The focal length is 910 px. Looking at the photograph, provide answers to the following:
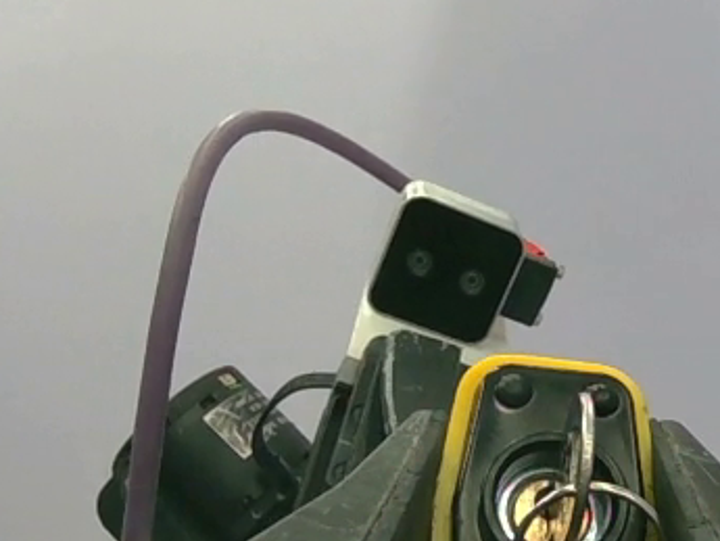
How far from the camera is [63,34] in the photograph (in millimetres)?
744

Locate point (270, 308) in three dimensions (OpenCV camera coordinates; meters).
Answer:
(-0.066, 0.031, 0.751)

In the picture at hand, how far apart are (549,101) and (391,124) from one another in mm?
148

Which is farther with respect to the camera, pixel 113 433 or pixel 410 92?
pixel 410 92

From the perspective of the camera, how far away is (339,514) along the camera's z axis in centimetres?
10.2

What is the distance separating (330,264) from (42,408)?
23.4 cm

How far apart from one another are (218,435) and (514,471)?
0.709 feet

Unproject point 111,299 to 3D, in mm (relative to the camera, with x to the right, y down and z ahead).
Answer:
(-178, 23, 729)

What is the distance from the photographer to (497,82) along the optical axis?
2.637ft

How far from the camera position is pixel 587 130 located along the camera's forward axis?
81.6 centimetres

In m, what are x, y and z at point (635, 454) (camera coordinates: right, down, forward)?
(0.038, 0.026, 0.122)

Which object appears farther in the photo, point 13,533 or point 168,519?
point 13,533

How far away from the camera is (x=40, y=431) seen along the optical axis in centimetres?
70.7

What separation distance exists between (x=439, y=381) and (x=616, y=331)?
592mm

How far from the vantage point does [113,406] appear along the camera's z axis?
28.19 inches

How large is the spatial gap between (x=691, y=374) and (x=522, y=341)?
0.175 meters

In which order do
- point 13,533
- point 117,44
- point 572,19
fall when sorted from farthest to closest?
point 572,19
point 117,44
point 13,533

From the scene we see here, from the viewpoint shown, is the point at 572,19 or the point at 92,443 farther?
the point at 572,19

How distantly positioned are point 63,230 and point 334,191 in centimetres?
20.1

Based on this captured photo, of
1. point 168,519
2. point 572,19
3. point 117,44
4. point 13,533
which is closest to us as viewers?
point 168,519

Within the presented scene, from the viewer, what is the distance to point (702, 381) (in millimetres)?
816

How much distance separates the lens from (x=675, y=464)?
0.112 meters

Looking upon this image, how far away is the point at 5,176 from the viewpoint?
725 mm
